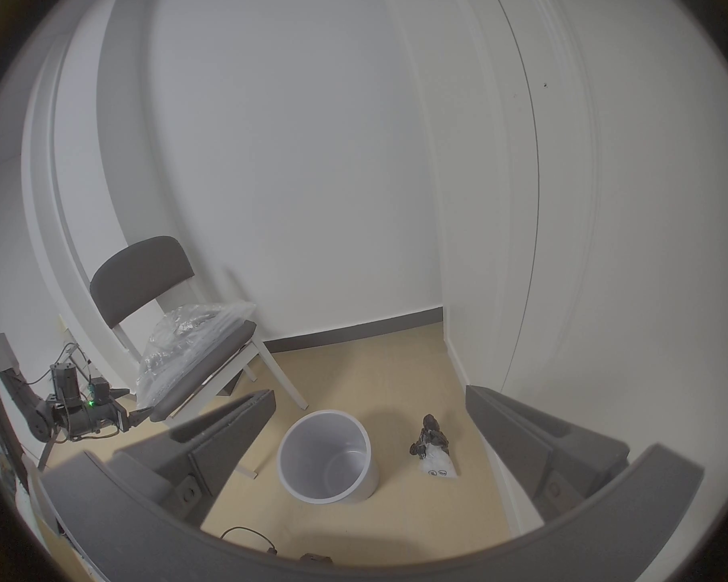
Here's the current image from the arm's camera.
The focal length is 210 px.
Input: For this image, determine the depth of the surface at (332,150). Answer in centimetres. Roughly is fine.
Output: 63 cm
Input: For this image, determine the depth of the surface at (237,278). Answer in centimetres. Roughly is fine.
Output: 87 cm
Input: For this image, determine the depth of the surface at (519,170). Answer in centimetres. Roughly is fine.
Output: 18 cm
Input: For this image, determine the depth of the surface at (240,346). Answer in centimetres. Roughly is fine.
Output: 51 cm
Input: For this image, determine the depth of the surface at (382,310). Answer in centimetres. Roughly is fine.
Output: 97 cm
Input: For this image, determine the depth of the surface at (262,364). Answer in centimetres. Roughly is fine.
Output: 105 cm
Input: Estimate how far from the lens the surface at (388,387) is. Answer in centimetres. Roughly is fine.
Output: 77 cm
